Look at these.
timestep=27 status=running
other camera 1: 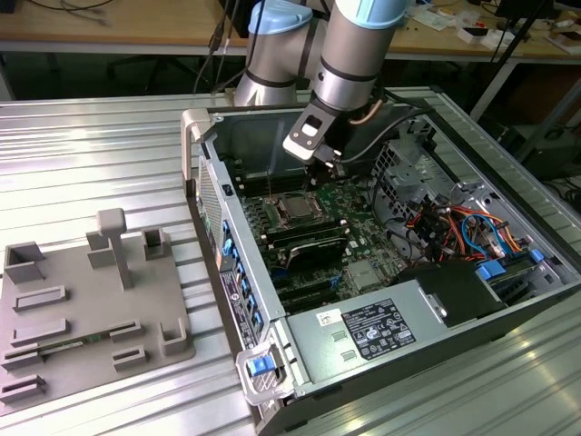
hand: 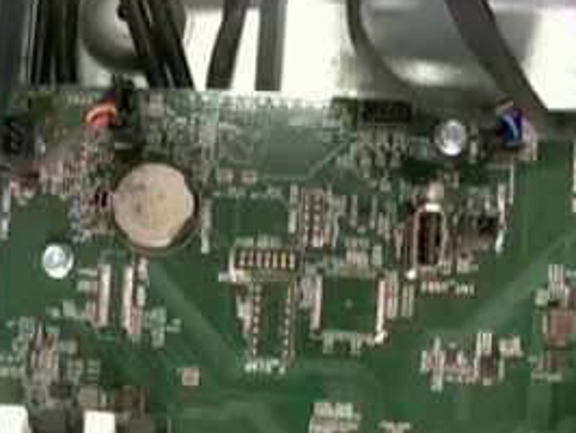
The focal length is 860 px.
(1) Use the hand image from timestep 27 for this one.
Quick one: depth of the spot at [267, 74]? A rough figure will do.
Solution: I'd estimate 23 centimetres.
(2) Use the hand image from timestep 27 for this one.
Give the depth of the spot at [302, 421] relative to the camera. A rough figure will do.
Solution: Approximately 20 centimetres.
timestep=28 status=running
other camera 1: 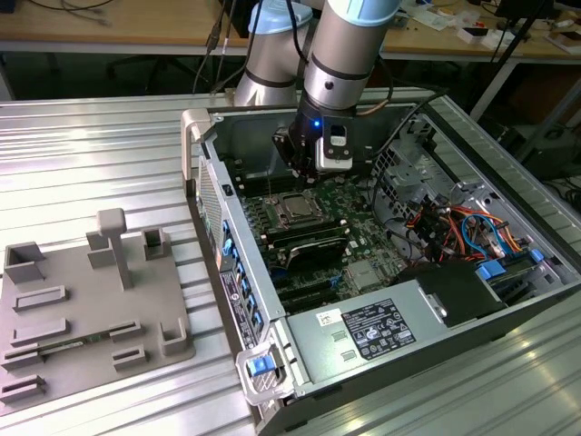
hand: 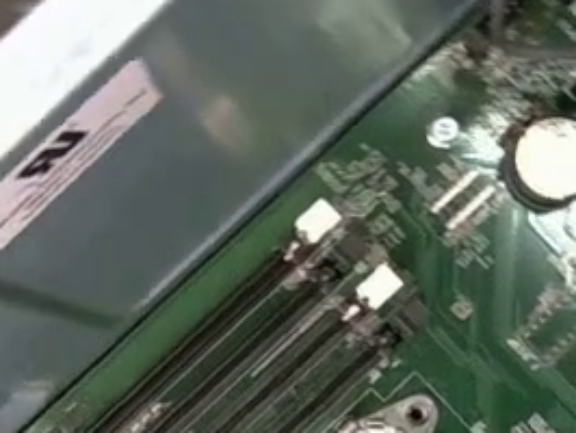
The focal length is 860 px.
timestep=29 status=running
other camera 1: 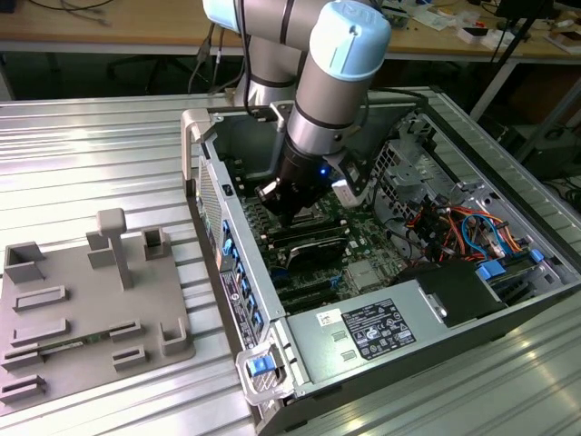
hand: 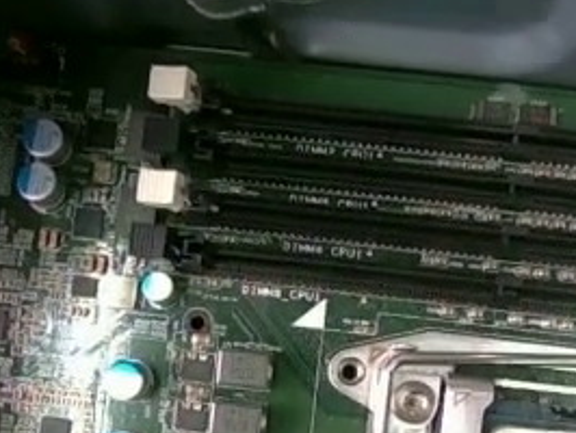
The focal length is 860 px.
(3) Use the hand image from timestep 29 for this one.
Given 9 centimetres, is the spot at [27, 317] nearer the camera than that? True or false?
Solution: false
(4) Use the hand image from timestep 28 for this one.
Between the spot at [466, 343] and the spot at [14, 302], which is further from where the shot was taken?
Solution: Farther: the spot at [466, 343]
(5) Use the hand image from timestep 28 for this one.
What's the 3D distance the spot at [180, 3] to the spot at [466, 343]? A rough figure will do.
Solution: Around 16 centimetres.
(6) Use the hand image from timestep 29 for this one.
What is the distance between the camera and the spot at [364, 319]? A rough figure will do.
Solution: It's 17 centimetres away.
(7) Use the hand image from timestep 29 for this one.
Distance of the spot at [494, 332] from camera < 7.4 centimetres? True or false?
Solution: false
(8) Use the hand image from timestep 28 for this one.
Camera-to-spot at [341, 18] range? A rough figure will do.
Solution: Somewhere near 15 centimetres.
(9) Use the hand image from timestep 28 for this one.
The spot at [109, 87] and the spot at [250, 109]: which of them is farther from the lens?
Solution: It would be the spot at [250, 109].
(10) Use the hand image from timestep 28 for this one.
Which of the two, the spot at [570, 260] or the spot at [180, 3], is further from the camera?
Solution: The spot at [570, 260], it's more distant.
